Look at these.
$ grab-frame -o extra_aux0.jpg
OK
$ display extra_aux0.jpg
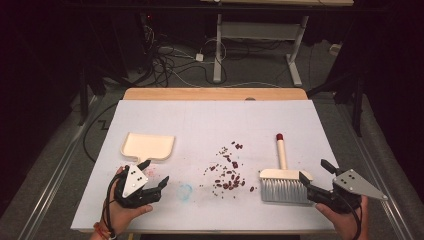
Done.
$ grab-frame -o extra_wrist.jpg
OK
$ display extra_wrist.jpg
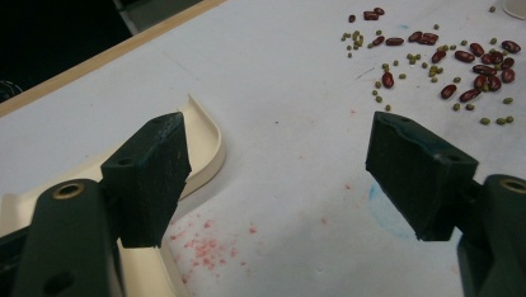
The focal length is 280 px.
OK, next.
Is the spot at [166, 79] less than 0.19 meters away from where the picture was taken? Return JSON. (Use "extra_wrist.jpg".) {"result": false}
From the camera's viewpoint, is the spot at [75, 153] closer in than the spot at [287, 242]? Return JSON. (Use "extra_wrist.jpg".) {"result": false}
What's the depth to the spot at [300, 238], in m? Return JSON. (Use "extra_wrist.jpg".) {"result_m": 0.168}
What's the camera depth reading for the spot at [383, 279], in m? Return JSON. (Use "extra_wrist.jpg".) {"result_m": 0.144}
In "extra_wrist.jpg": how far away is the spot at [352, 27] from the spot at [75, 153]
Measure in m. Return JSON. {"result_m": 0.319}
